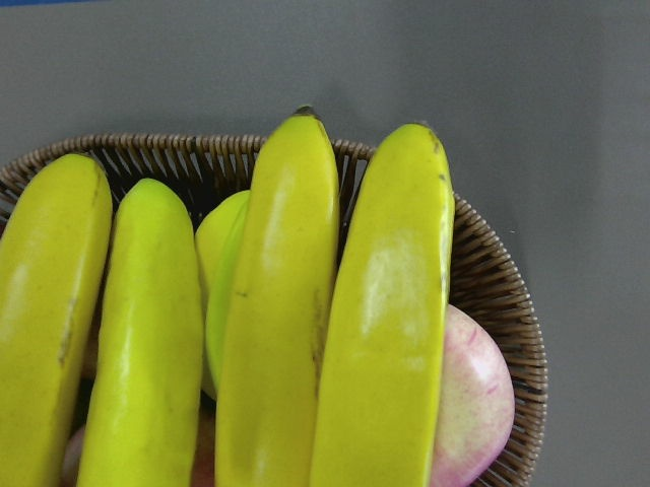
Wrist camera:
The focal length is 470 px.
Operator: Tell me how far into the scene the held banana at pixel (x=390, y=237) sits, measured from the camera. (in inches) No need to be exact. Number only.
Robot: held banana not visible
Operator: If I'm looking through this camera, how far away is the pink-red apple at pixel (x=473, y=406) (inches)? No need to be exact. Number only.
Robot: 7
